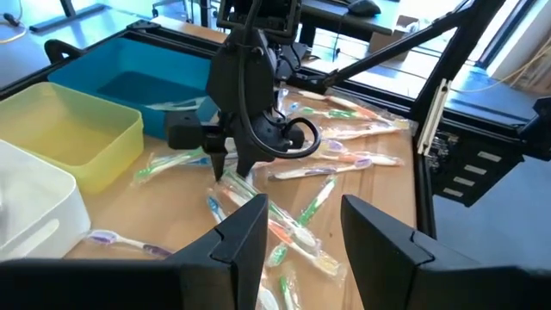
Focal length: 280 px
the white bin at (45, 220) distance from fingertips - 29.4 cm
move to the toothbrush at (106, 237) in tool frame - Left: 22.0 cm / down: 15.1 cm / forward: 18.6 cm
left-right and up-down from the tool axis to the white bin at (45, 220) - Left: 24.1 cm / down: 9.6 cm
